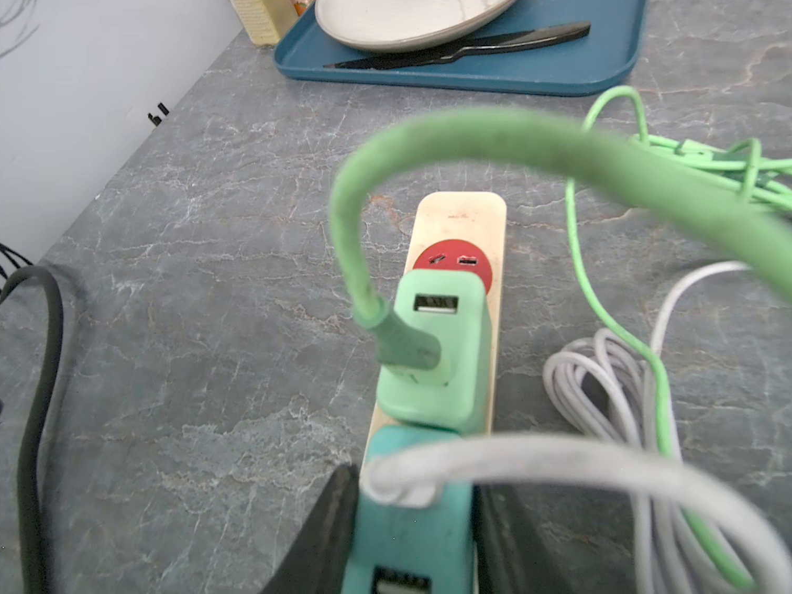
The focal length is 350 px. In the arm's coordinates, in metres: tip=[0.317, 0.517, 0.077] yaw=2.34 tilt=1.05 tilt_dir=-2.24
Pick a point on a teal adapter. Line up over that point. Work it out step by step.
Teal adapter: pixel (411, 547)
Going straight down, the gripper lands at: (416, 479)
Offset right in the picture ≈ 0.003 m
Offset up in the picture ≈ -0.014 m
Picture right, in the arm's axes = (cos(yaw), sin(yaw)) = (cos(2.34), sin(2.34)) = (-0.696, 0.718)
Picture up, in the arm's axes = (-sin(yaw), cos(yaw)) = (-0.718, -0.696)
Move = offset right * picture right + offset up * picture up = 0.003 * (-0.696, 0.718) + (-0.014) * (-0.718, -0.696) = (0.008, 0.012) m
Goal = tip + move = (0.317, 0.517) + (0.008, 0.012) = (0.325, 0.529) m
Length of the move = sqrt(0.008^2 + 0.012^2) = 0.014 m
Lined up before moving (within 0.02 m)? 0.014 < 0.02, so yes
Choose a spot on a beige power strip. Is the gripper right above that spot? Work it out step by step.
Beige power strip: pixel (453, 215)
Going straight down, the gripper lands at: (416, 479)
Offset right in the picture ≈ 0.012 m
Offset up in the picture ≈ 0.106 m
Picture right, in the arm's axes = (cos(yaw), sin(yaw)) = (cos(2.34), sin(2.34)) = (-0.696, 0.718)
Picture up, in the arm's axes = (-sin(yaw), cos(yaw)) = (-0.718, -0.696)
Move = offset right * picture right + offset up * picture up = 0.012 * (-0.696, 0.718) + 0.106 * (-0.718, -0.696) = (-0.084, -0.065) m
Goal = tip + move = (0.317, 0.517) + (-0.084, -0.065) = (0.233, 0.452) m
Length of the move = sqrt((-0.084)^2 + (-0.065)^2) = 0.106 m
Lined up (within 0.02 m)? 0.106 >= 0.02, so no
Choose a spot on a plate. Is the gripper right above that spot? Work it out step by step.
Plate: pixel (384, 8)
Going straight down, the gripper lands at: (416, 479)
Offset right in the picture ≈ -0.041 m
Offset up in the picture ≈ 0.369 m
Picture right, in the arm's axes = (cos(yaw), sin(yaw)) = (cos(2.34), sin(2.34)) = (-0.696, 0.718)
Picture up, in the arm's axes = (-sin(yaw), cos(yaw)) = (-0.718, -0.696)
Move = offset right * picture right + offset up * picture up = -0.041 * (-0.696, 0.718) + 0.369 * (-0.718, -0.696) = (-0.236, -0.286) m
Goal = tip + move = (0.317, 0.517) + (-0.236, -0.286) = (0.081, 0.231) m
Length of the move = sqrt((-0.236)^2 + (-0.286)^2) = 0.371 m
Lined up (within 0.02 m)? 0.371 >= 0.02, so no
